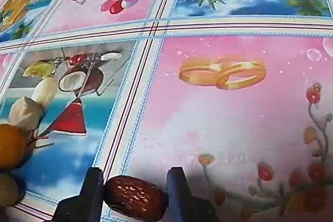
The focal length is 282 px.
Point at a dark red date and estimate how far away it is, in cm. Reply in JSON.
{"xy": [136, 198], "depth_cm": 11.0}
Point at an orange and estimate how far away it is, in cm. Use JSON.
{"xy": [2, 145], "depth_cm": 16.9}
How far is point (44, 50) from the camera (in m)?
0.249
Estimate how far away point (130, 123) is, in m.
0.167
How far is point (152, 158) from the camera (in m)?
0.149
